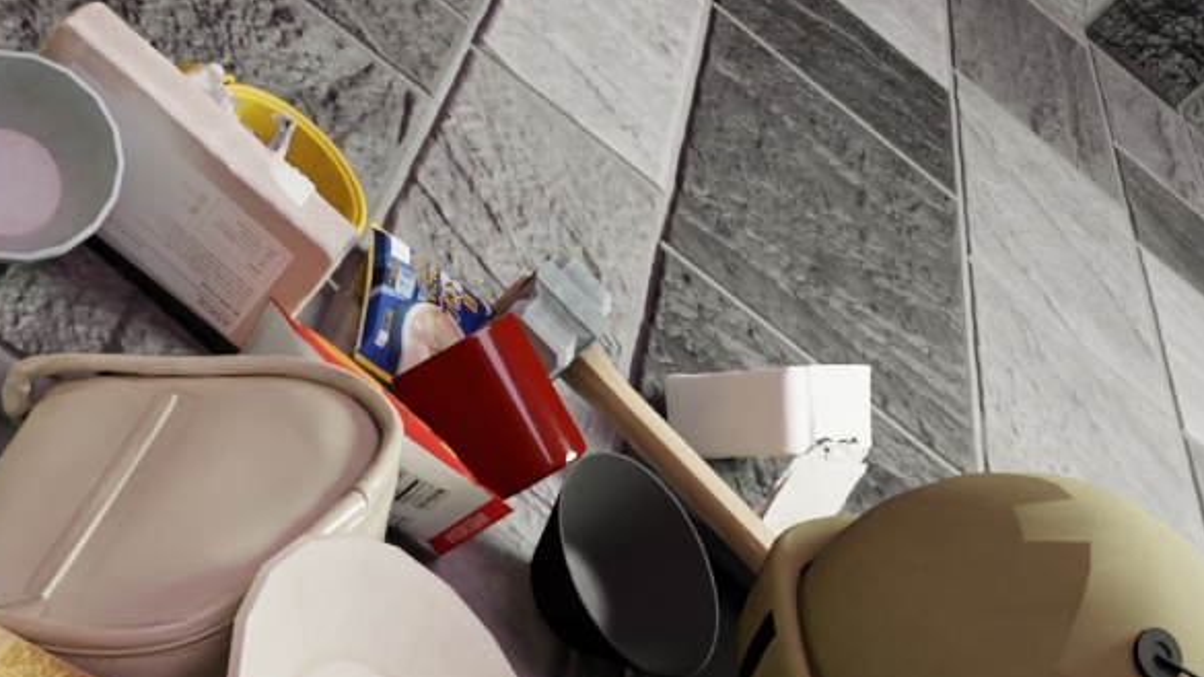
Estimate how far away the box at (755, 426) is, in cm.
116.4
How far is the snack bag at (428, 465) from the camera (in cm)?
89.7
